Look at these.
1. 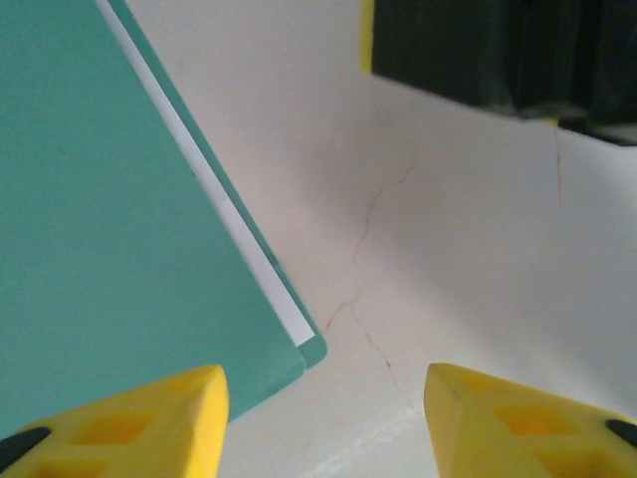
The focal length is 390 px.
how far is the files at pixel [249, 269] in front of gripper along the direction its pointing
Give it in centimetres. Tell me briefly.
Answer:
Roughly 8.3 cm ahead of the tips.
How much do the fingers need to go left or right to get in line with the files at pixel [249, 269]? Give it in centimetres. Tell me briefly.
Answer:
From here, 3.4 cm to the left.
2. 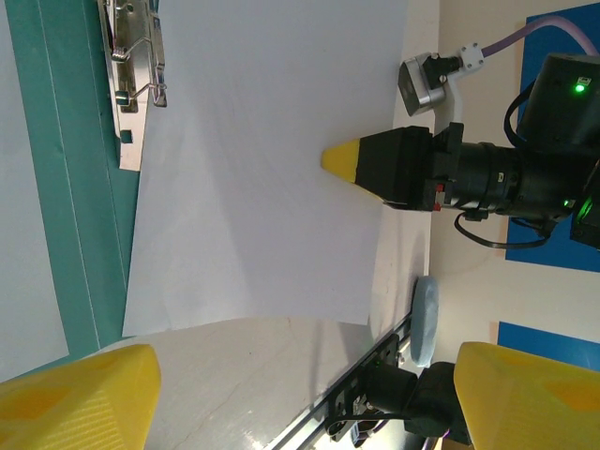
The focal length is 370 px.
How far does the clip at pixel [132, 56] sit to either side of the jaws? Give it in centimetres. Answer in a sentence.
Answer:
I'd say 9.8 cm to the left.
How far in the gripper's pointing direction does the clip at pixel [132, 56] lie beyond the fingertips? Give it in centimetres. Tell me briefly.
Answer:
About 15.9 cm, forward only.
